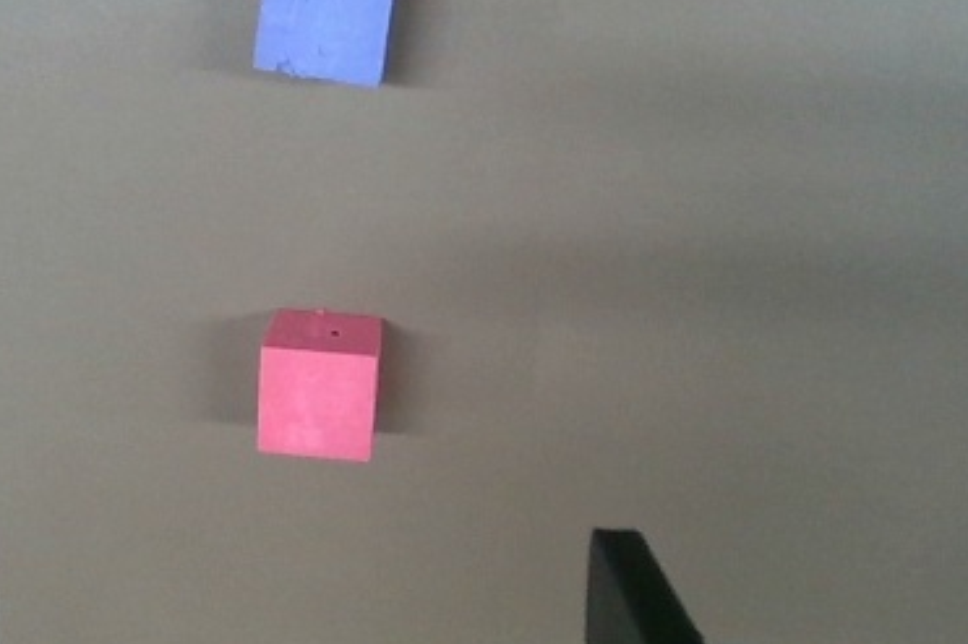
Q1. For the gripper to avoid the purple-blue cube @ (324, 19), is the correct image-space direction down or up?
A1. down

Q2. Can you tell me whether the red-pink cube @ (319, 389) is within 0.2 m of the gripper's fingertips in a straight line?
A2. no

